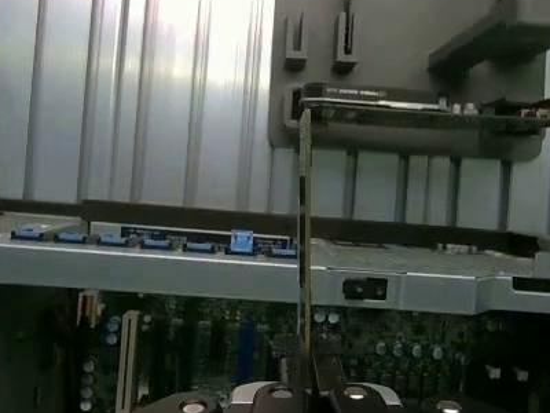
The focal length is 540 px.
Comparing how far the tray seen at 385,13 and the case wall seen at 248,259 are from the camera, the farther is the tray.
In this photo, of the spot at 125,165 and the spot at 62,311, the one closer to the camera is the spot at 62,311.
The spot at 248,249 appears at a camera distance of 265 mm.
The z-distance from the camera to the spot at 263,227 is 390 mm.
